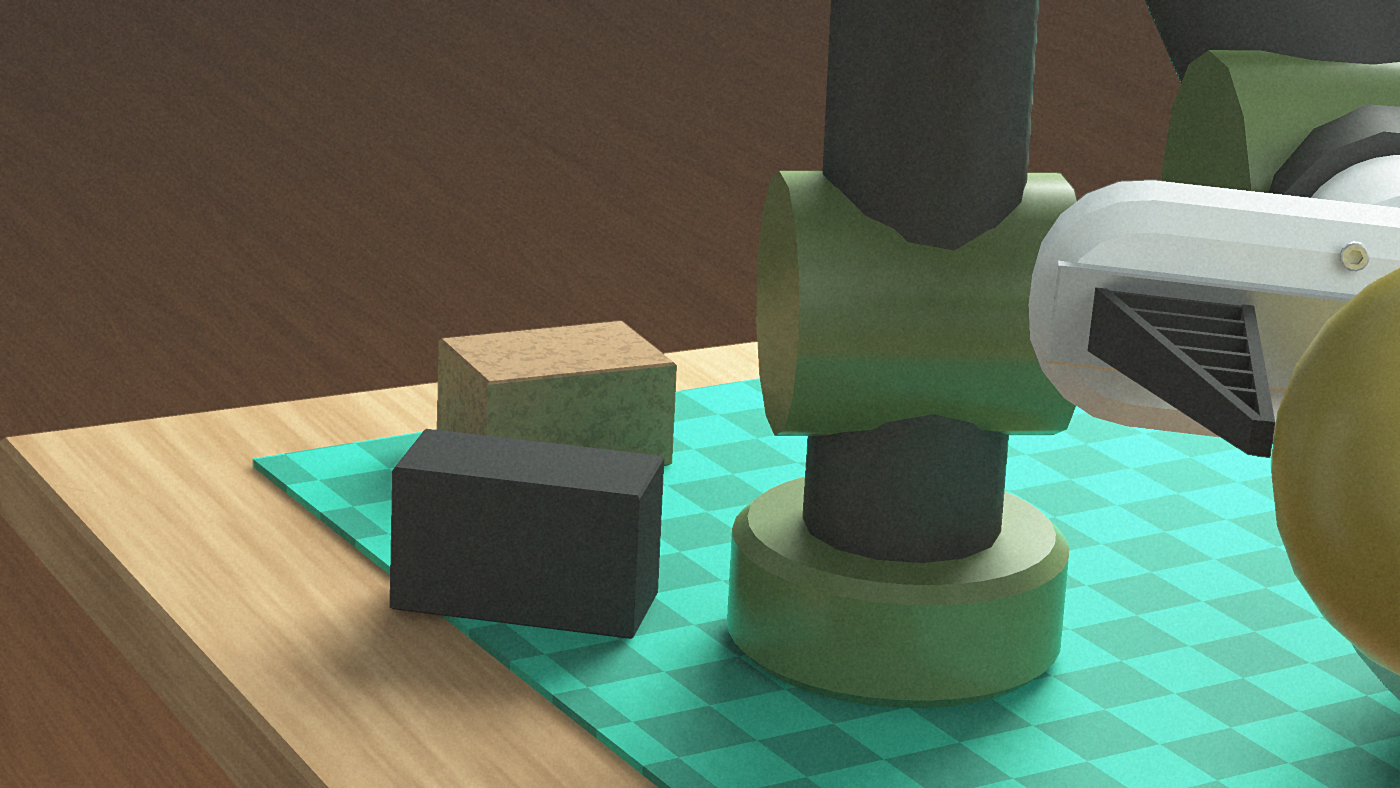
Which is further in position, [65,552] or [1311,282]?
[65,552]

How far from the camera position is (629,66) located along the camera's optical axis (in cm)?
471.4

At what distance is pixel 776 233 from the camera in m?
0.938

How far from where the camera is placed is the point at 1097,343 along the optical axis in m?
0.607

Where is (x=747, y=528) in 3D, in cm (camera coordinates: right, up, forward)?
(1.3, -3.6, 95.8)

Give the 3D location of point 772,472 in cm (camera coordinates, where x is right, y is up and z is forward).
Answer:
(2.2, -2.4, 109.4)

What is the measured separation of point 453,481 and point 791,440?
0.603 feet

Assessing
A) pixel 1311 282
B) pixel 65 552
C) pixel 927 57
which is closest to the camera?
pixel 1311 282

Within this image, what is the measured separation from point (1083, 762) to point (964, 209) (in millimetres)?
144

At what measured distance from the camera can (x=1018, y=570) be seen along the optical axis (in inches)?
36.91

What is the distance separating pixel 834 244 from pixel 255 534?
0.724ft

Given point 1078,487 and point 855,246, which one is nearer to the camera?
point 855,246

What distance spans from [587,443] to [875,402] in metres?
0.181

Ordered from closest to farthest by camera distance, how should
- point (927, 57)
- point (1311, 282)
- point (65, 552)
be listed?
point (1311, 282) → point (927, 57) → point (65, 552)

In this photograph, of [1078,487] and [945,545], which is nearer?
[945,545]

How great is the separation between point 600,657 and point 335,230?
3.051 meters

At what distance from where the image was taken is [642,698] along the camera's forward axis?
93.4 cm

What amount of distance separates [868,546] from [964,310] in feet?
0.237

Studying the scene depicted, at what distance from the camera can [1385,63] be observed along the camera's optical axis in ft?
2.491

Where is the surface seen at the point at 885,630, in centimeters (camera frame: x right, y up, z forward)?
(4.8, -6.1, 92.5)

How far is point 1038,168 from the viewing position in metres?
4.347

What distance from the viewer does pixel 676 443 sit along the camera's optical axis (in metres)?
1.114

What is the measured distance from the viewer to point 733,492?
107.7 centimetres
